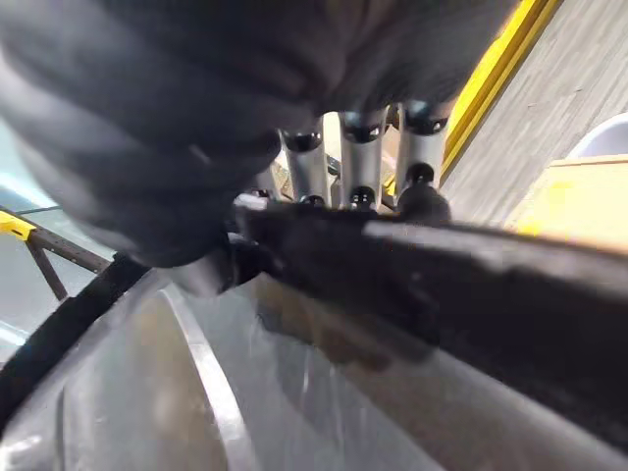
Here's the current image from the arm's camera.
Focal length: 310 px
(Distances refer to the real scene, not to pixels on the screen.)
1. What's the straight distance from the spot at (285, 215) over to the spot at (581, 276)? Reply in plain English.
The direct distance between the spot at (285, 215) and the spot at (581, 276) works out to 2.7 inches.
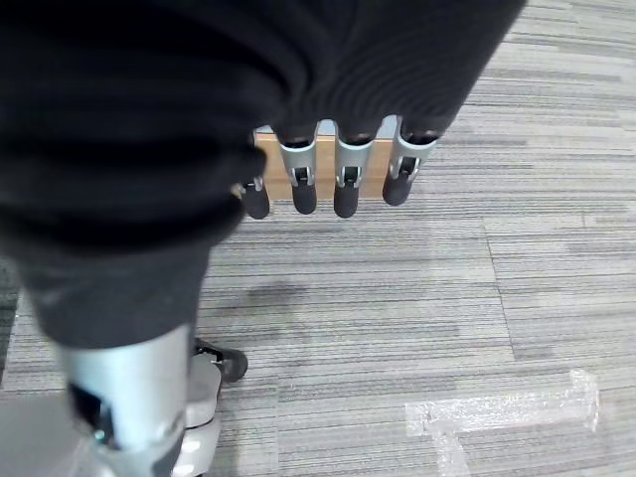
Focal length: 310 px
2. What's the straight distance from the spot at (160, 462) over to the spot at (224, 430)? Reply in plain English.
The direct distance between the spot at (160, 462) and the spot at (224, 430) works out to 16.1 inches.
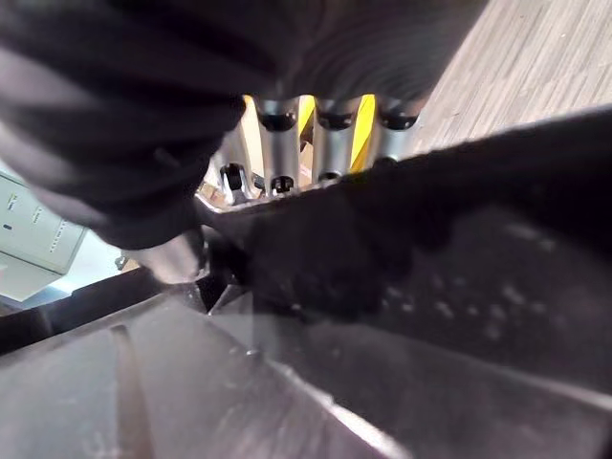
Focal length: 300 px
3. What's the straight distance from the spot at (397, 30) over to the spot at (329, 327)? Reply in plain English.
The direct distance between the spot at (397, 30) and the spot at (329, 327) works out to 3.0 inches.
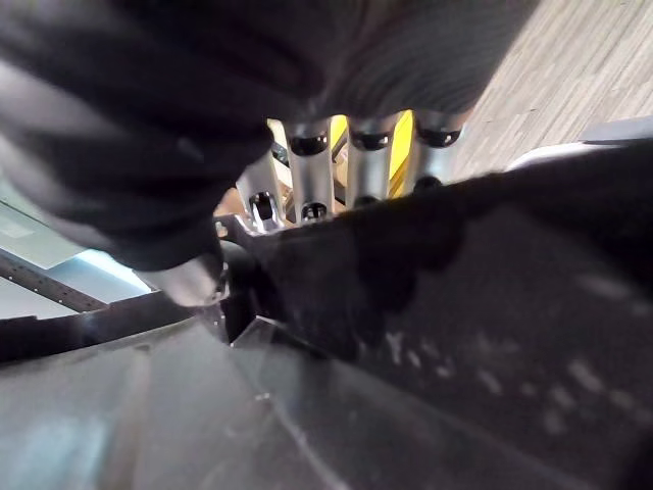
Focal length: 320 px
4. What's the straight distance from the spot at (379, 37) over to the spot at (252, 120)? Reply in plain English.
The direct distance between the spot at (379, 37) and the spot at (252, 120) works out to 1.1 inches.
